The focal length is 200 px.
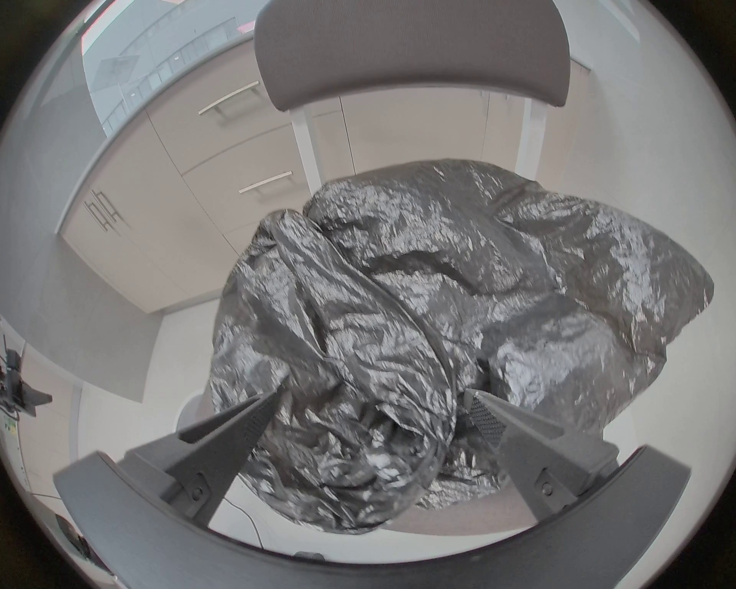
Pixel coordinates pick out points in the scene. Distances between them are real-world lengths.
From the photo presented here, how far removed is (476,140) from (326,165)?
39.0 centimetres

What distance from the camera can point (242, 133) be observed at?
1.044ft

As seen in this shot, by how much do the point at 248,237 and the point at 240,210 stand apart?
9.5cm

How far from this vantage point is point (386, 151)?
41.2cm

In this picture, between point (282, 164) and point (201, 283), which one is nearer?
point (282, 164)

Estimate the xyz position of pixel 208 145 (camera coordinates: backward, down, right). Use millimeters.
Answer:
(-312, -345, -371)

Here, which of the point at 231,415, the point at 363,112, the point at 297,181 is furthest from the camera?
the point at 297,181

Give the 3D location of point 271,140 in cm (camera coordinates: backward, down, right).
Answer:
(-34.9, -34.5, -21.5)

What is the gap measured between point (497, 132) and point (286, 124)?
20.29 inches

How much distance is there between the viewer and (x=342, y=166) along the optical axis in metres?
0.43

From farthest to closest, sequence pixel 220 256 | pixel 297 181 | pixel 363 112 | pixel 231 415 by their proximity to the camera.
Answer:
1. pixel 220 256
2. pixel 297 181
3. pixel 363 112
4. pixel 231 415

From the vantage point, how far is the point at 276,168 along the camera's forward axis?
1.333 feet

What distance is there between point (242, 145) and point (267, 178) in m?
0.10

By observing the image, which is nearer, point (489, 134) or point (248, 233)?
point (489, 134)

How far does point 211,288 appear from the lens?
2.272ft

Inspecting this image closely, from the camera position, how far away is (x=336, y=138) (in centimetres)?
37.4

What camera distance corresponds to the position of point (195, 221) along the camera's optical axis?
0.46 m

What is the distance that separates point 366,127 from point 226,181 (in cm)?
37.0

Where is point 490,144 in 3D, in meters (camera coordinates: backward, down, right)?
(-0.394, -0.395, 0.327)

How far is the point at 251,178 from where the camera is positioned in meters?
0.41

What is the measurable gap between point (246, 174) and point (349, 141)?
0.27 meters

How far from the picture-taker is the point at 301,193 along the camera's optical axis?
47.2cm

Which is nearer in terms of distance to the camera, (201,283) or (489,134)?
(489,134)
